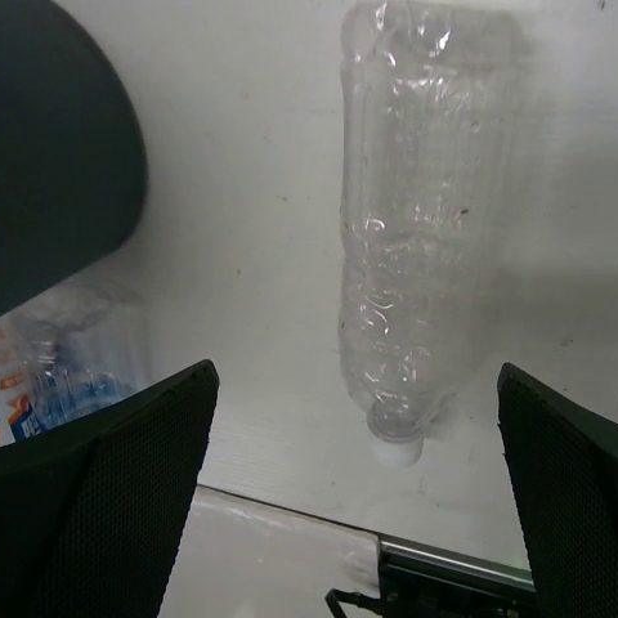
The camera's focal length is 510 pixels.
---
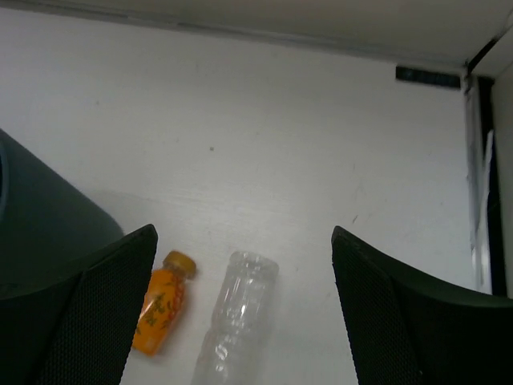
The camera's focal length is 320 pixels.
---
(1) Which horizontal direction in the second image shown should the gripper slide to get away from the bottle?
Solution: Right
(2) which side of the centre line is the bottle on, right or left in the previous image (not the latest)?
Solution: Right
